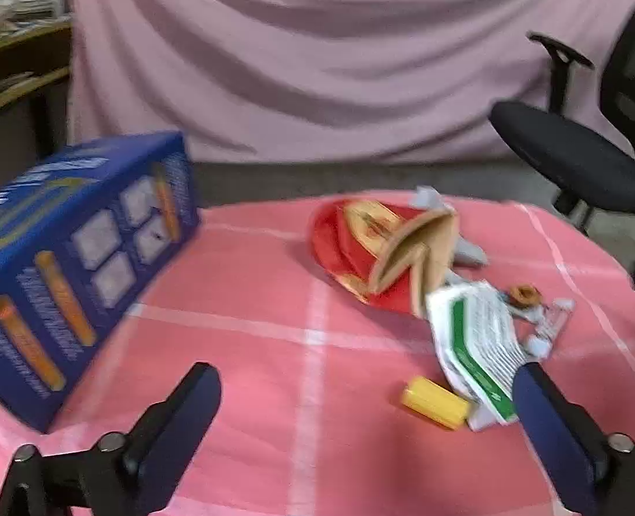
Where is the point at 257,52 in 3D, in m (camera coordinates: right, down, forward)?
(-0.171, -0.538, 0.822)

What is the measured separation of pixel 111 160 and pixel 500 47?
1.04 m

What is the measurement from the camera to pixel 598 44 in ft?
2.27

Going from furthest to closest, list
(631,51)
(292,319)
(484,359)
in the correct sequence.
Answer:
(631,51) → (292,319) → (484,359)

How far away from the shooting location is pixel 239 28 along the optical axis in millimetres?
778

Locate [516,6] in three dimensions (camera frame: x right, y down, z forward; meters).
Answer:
(0.536, -0.731, 0.712)

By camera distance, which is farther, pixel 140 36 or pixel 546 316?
pixel 140 36

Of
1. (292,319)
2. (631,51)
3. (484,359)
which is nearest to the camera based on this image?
(484,359)

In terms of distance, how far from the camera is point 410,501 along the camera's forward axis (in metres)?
0.11

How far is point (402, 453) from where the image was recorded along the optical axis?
0.427 feet

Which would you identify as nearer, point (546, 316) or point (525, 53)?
point (546, 316)

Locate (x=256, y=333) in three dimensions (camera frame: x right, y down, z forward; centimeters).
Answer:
(-3.3, 3.9, 18.4)

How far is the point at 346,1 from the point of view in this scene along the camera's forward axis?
2.422ft

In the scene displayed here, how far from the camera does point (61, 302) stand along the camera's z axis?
0.442ft

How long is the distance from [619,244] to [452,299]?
163.4 cm

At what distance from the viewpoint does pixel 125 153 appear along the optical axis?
185 millimetres

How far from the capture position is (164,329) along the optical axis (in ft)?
0.59

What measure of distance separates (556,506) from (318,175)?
42.90 inches

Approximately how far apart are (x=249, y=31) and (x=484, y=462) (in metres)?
0.98

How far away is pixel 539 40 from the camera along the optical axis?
0.67 meters

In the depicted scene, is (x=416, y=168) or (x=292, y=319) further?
(x=416, y=168)

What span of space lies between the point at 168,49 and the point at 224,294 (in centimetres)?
90.0

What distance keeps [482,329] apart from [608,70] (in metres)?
1.06
